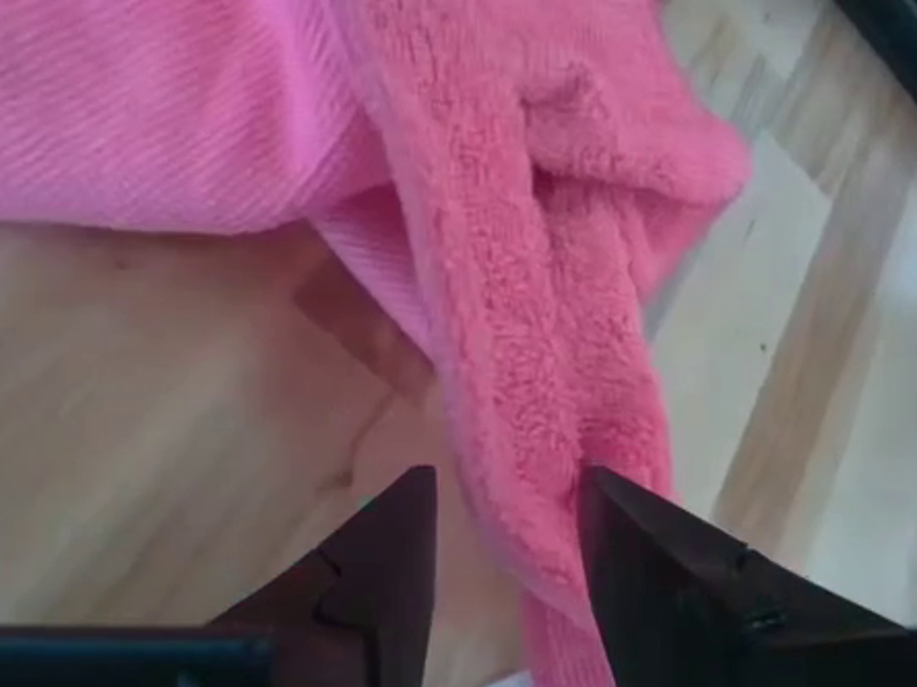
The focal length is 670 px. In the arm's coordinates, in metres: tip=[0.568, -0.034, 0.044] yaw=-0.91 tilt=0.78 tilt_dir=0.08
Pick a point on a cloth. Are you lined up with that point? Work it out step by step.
Cloth: at (556, 413)
Where the gripper would land if lowered vertically: (475, 494)
Error right in the image ≈ 0.021 m
Error up in the image ≈ 0.018 m
Image right, in the arm's axes = (cos(yaw), sin(yaw)) = (cos(-0.91), sin(-0.91)) = (0.614, -0.790)
Image up, in the arm's axes = (-sin(yaw), cos(yaw)) = (0.790, 0.614)
Move = error right × image right + error up × image up = 0.021 × (0.614, -0.790) + 0.018 × (0.790, 0.614) = (0.027, -0.006) m
Target = tip + move = (0.568, -0.034) + (0.027, -0.006) = (0.595, -0.040) m
Length of the move = √(0.027² + (-0.006)²) = 0.028 m
Lined up (within 0.02 m)? 0.028 ≥ 0.02, so no
